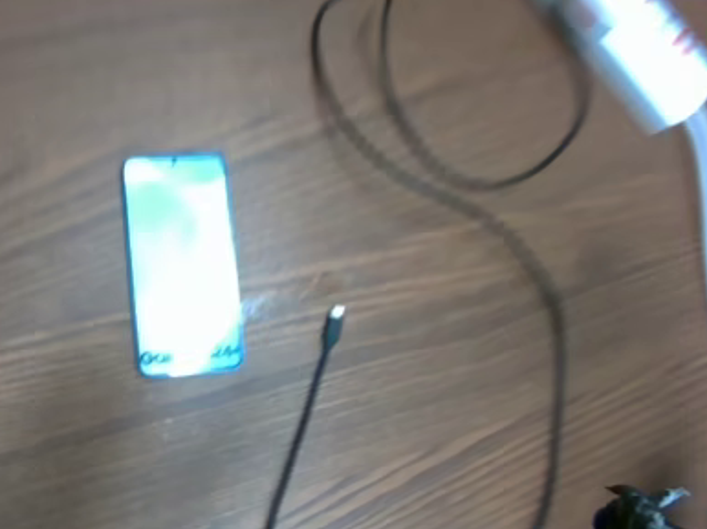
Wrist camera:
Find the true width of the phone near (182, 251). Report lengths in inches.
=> 2.9
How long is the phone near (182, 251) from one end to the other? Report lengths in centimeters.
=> 15.8
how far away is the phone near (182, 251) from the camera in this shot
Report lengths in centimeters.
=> 42.6
